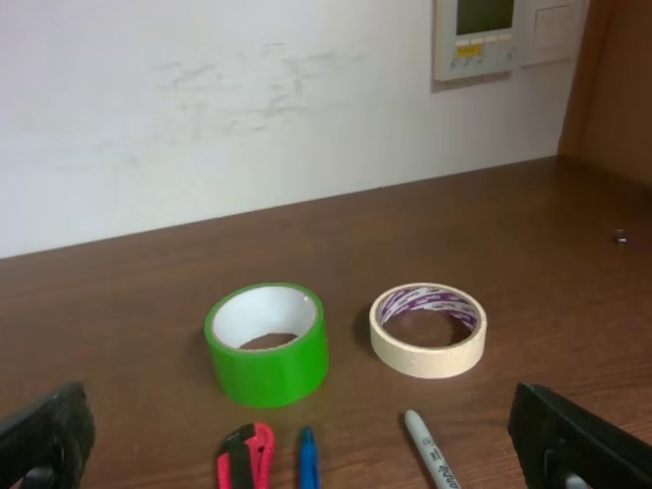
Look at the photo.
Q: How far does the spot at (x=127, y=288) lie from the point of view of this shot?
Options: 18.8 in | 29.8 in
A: 18.8 in
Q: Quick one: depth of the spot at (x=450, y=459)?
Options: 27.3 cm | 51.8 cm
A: 27.3 cm
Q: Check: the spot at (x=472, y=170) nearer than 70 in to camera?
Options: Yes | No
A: Yes
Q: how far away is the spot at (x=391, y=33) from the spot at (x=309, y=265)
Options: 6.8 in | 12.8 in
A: 12.8 in
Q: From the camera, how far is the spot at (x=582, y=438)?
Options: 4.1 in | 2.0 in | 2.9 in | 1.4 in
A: 2.9 in
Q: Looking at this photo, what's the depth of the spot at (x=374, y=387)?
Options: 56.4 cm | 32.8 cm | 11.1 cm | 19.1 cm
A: 32.8 cm
